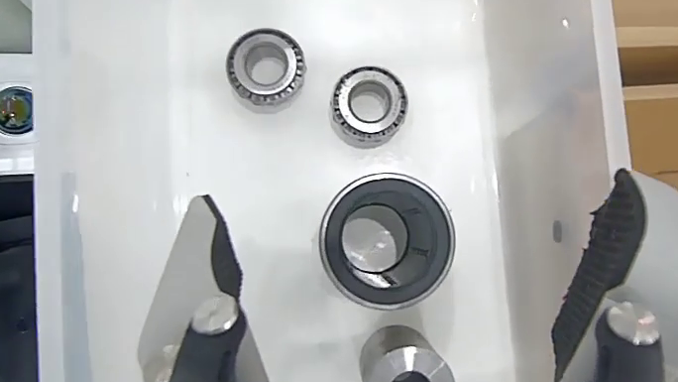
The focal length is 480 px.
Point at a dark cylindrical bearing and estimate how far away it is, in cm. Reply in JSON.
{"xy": [264, 63], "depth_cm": 24.2}
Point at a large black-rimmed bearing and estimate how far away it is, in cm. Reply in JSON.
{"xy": [387, 237], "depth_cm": 24.4}
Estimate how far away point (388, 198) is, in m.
0.188
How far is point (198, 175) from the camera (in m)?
0.237
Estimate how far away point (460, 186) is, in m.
0.252
